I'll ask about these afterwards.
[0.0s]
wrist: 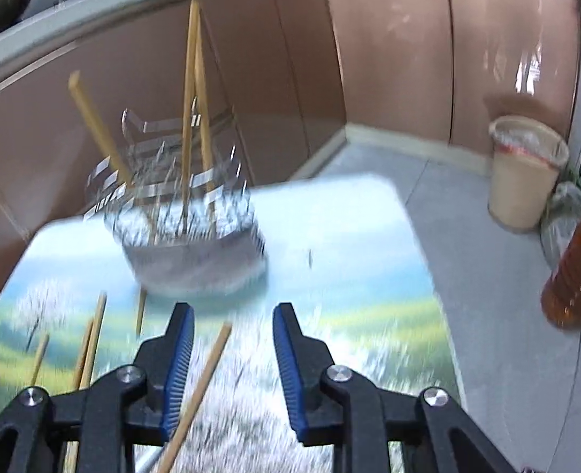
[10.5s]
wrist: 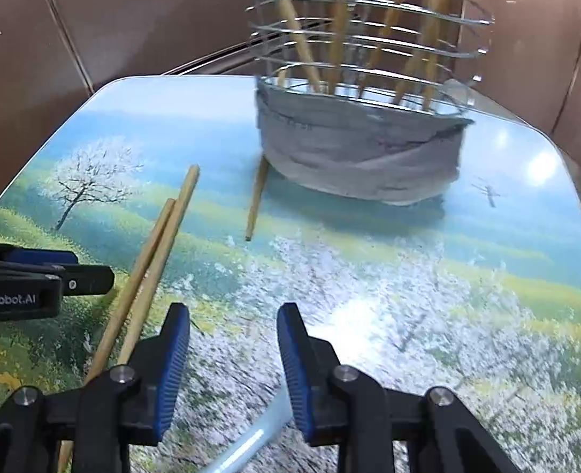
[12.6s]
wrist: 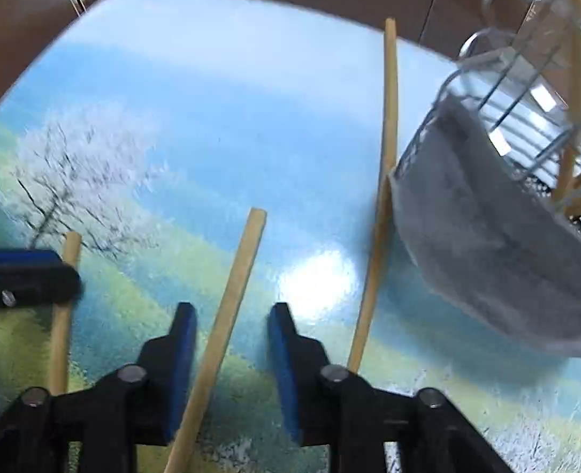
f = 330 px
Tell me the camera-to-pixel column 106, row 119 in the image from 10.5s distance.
Close to 31.9 cm.

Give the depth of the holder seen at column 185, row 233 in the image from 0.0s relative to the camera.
Maybe 28.0 cm.

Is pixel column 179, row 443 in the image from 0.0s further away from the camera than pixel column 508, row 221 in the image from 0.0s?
Nope

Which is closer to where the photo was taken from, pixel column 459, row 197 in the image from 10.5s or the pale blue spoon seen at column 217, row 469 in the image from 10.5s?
The closer one is the pale blue spoon seen at column 217, row 469 in the image from 10.5s.

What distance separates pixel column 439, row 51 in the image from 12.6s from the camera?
Maybe 60.5 cm.

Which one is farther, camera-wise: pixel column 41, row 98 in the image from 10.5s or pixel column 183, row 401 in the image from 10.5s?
Pixel column 41, row 98 in the image from 10.5s is farther.

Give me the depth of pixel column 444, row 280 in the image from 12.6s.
Somewhere near 9.8 cm.

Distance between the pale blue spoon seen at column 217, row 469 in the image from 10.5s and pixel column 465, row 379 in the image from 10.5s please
That's roughly 14.1 cm.

